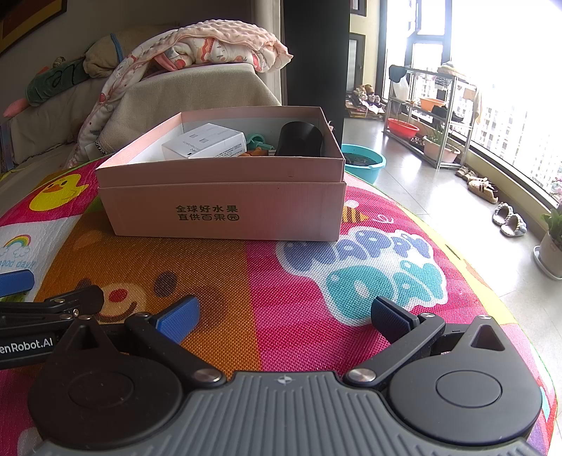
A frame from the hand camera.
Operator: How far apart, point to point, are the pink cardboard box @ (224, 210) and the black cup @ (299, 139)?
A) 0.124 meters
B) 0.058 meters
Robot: A
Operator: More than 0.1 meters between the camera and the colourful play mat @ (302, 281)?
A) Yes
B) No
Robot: A
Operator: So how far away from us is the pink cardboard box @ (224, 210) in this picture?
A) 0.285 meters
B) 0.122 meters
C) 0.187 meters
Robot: C
